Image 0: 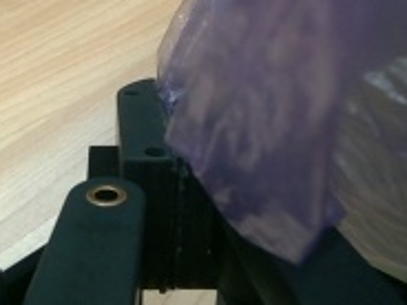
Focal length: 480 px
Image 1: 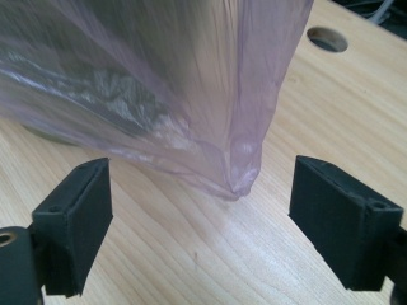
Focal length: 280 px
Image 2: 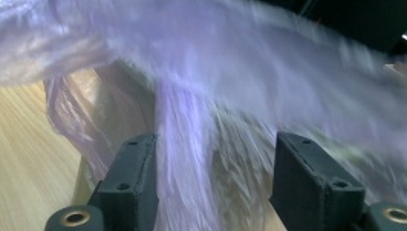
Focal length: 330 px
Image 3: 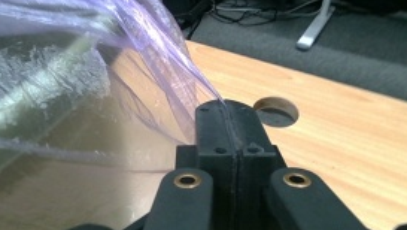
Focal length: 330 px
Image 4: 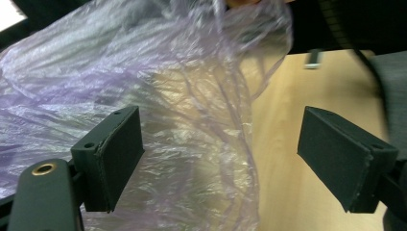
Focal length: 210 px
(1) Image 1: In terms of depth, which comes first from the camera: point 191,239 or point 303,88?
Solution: Point 191,239
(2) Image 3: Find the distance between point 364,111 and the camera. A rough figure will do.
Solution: 357 millimetres
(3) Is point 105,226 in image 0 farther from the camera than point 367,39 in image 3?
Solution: No
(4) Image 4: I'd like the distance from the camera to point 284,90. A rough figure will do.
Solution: 360 millimetres
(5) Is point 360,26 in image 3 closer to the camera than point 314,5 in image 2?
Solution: Yes
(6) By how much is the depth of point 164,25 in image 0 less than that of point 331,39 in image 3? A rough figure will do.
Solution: 1403 millimetres
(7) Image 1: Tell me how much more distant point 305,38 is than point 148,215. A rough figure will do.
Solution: 148 millimetres
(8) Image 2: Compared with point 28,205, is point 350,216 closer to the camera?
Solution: Yes
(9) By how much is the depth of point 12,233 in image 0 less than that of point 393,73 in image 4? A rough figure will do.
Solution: 97 millimetres
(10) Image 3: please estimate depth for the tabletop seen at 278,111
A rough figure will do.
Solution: 362 millimetres
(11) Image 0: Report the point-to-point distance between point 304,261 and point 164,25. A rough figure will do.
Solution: 263 millimetres
